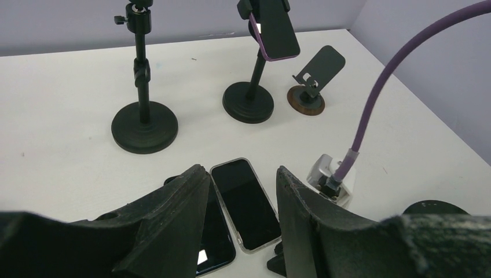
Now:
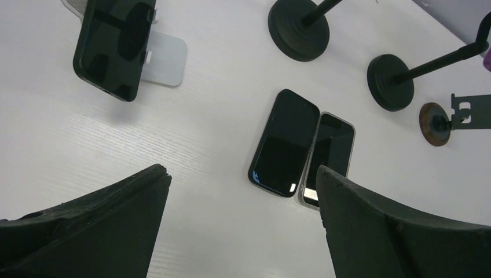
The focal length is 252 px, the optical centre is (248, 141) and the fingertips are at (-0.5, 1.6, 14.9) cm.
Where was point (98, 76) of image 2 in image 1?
out of view
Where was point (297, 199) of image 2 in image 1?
[242, 252]
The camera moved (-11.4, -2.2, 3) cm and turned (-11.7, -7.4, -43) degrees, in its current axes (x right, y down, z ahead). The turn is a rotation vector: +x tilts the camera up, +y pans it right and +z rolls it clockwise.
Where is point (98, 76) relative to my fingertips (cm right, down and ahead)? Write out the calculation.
Match in image 1: out of view, so can't triangulate
Depth by eye: about 20.4 cm
Right of the camera: about -12.3 cm
Down from the camera: about -5.3 cm
From the fingertips = (right, down, depth) - fingertips = (-12.3, -5.3, 20.4) - (-0.5, 1.6, 14.9) = (-11.8, -6.9, 5.5) cm
Would the fingertips close on that exact spot? no
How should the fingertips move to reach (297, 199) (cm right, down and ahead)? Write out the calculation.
Match in image 1: (242, 252)
Lens distortion: small
Without the rotation = (242, 252) rotated by (11.7, 7.4, 43) degrees = (220, 179)
Shift in x = 220 - 297 = -77 px
Pixels from centre = 220 - 248 = -28 px
Depth = (focal length * move right - pixels from centre * move ahead) / shift = (252 * (-11.4) - (-28) * 3) / (-77) = (-2872.8 - (-84)) / (-77) = -2788.8 / (-77) = 36.2 cm
Right of the camera = (x - centre x) * depth / focal length = (297 - 248) * 36.2 / 252 = 7.0 cm
Down from the camera = (y - centre y) * depth / focal length = (199 - 141) * 36.2 / 252 = 8.3 cm
From the fingertips = (right, down, depth) - fingertips = (7.0, 8.3, 36.2) - (-0.5, 1.6, 14.9) = (7.5, 6.7, 21.3) cm
Would the fingertips close on that exact spot? no
